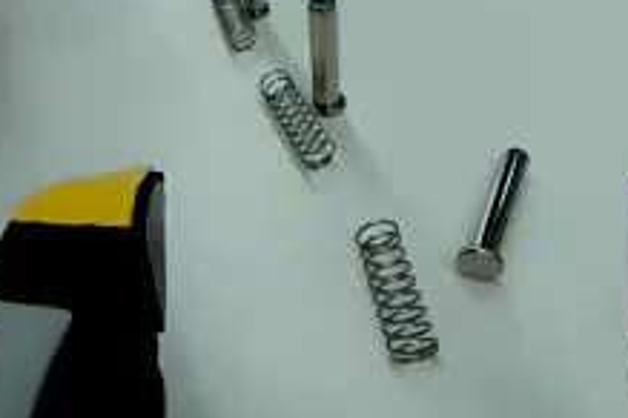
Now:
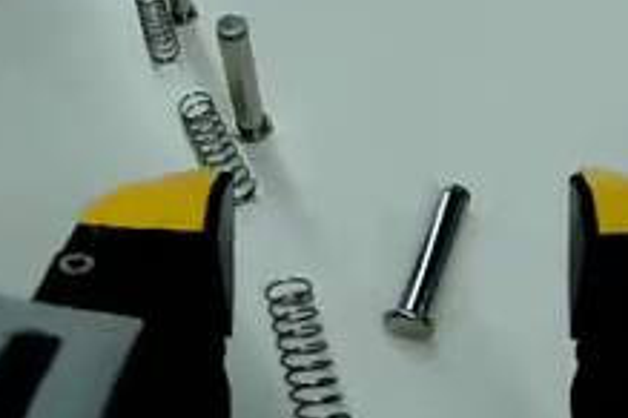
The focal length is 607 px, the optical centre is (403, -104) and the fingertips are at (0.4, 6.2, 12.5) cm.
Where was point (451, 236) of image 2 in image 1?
[514, 191]
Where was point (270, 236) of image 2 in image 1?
[348, 194]
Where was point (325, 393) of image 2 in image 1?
[413, 326]
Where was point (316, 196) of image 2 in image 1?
[387, 159]
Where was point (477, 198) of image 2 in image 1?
[532, 161]
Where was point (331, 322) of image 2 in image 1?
[413, 262]
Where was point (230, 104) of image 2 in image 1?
[310, 81]
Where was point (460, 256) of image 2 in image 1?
[521, 208]
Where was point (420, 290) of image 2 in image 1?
[486, 234]
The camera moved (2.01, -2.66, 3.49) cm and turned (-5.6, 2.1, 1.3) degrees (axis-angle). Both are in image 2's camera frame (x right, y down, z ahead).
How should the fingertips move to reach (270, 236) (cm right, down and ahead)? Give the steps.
Match in image 1: (348, 194)
Lens distortion: too large to triangulate
Depth by eye ≈ 18.6 cm
Right of the camera ≈ -4.7 cm
Down from the camera ≈ 12.0 cm
From the fingertips = (right, down, depth) − fingertips = (-4.7, 12.0, 18.6) − (0.4, 6.2, 12.5) = (-5.1, 5.8, 6.1) cm
Would the fingertips close on that exact spot? no
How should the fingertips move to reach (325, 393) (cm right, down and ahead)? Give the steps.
Match in image 1: (413, 326)
Lens distortion: too large to triangulate
Depth by eye ≈ 13.5 cm
Right of the camera ≈ -2.3 cm
Down from the camera ≈ 14.9 cm
From the fingertips = (right, down, depth) − fingertips = (-2.3, 14.9, 13.5) − (0.4, 6.2, 12.5) = (-2.7, 8.7, 1.0) cm
Would the fingertips close on that exact spot? no
